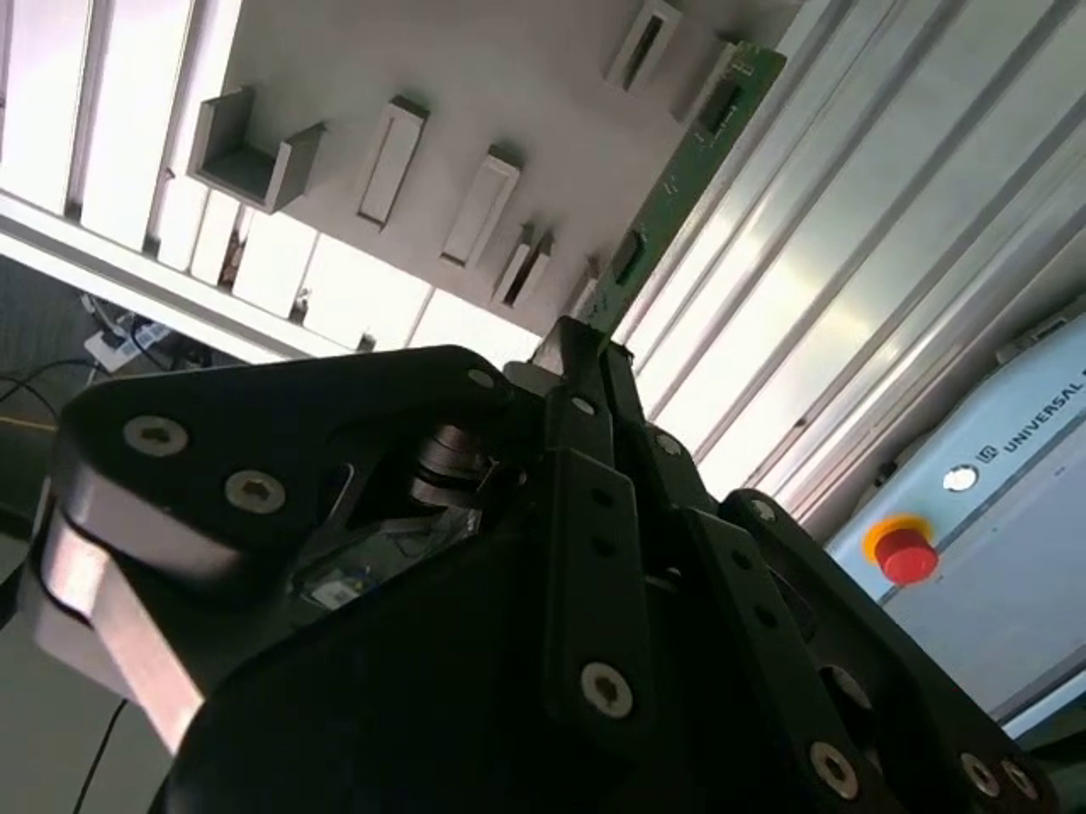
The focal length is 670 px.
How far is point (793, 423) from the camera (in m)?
0.385
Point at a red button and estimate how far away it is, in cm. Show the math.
Position in the image: (906, 558)
Edges: (888, 535), (922, 579)
Apparent size = sqrt((922 - 888)**2 + (579 - 535)**2) = 56 px
Physical size ~ 3.0 cm
Depth = focal length * physical size / apparent size = 670 * 3.0 / 56 = 35.9 cm
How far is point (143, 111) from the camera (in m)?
0.310
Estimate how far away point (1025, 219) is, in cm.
32.0
